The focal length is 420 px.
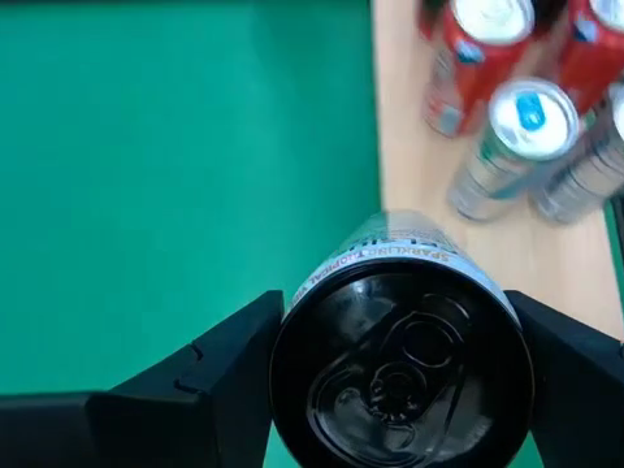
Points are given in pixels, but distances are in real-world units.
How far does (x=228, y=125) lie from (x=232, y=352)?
41.9 centimetres

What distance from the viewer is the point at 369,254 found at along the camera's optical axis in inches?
3.62

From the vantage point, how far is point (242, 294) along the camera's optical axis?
411 millimetres

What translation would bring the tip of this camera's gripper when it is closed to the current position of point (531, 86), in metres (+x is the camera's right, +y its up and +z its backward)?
(0.111, 0.110, -0.134)

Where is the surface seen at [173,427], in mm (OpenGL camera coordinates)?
(-17, -24, -54)

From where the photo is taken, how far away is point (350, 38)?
0.479m

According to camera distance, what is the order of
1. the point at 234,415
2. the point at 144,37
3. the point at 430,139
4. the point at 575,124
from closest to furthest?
the point at 234,415 < the point at 575,124 < the point at 430,139 < the point at 144,37

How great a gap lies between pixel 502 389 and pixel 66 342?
42.9 centimetres

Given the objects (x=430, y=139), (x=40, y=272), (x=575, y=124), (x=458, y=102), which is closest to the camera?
(x=575, y=124)

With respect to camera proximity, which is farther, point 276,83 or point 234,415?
point 276,83

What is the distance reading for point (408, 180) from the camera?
379 mm

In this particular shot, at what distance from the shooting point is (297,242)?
1.380 feet

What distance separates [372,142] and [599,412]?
401mm

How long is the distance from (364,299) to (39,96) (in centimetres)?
53.0

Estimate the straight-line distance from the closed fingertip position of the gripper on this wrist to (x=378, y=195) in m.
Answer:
0.327

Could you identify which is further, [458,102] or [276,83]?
[276,83]

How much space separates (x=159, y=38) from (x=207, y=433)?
0.527m

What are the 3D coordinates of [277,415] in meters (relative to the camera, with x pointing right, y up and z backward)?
(-0.007, -0.038, -0.088)

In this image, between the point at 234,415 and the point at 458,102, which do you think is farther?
the point at 458,102

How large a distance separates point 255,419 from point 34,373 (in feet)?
1.356

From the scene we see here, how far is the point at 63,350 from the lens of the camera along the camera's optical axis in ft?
1.343

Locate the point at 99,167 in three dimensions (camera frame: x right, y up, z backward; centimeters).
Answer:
(-22.0, 7.0, -46.1)

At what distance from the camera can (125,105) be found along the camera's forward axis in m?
0.478

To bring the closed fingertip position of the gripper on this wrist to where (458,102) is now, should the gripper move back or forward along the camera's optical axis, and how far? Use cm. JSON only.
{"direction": "forward", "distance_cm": 21.3}

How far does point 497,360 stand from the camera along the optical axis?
0.082 metres

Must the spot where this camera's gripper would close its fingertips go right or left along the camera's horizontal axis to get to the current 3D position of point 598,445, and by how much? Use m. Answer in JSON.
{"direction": "right", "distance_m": 0.026}

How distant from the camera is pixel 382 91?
0.402 meters
